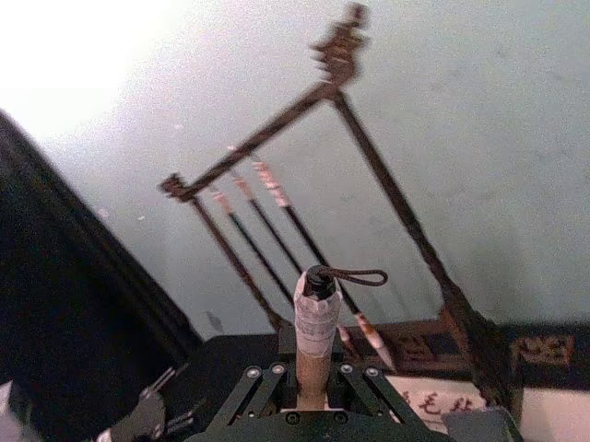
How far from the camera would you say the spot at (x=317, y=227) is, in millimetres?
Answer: That's 539 millimetres.
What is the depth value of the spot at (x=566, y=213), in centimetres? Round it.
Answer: Maybe 33 centimetres.
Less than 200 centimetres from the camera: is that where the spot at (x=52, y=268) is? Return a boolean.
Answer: True
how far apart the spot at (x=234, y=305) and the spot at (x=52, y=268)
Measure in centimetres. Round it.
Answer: About 52 centimetres.
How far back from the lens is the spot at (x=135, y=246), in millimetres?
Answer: Roughly 1001 millimetres.
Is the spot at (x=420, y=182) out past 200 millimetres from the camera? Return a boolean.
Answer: True
